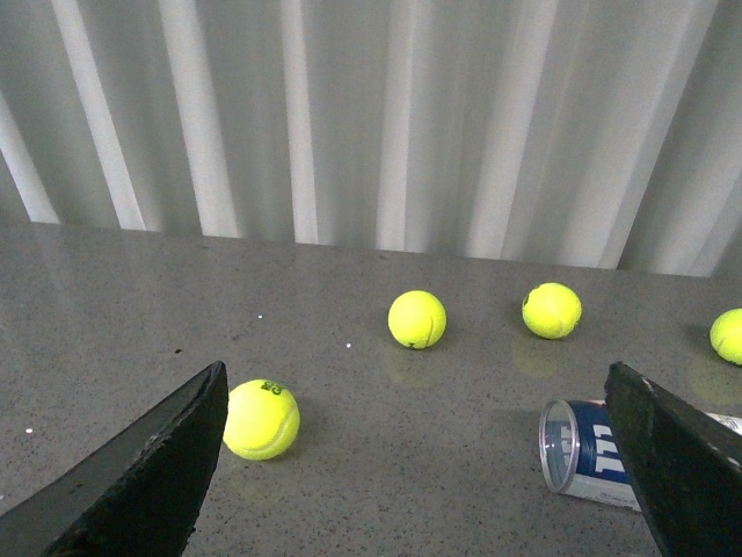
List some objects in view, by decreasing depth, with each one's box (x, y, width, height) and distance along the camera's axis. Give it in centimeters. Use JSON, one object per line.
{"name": "white curtain", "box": [0, 0, 742, 277], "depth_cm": 64.7}
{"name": "yellow tennis ball", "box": [522, 283, 60, 57], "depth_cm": 54.7}
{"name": "yellow tennis ball", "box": [710, 309, 32, 57], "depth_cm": 54.1}
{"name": "yellow tennis ball", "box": [388, 290, 58, 59], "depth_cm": 51.5}
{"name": "yellow tennis ball", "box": [223, 379, 77, 82], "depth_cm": 38.0}

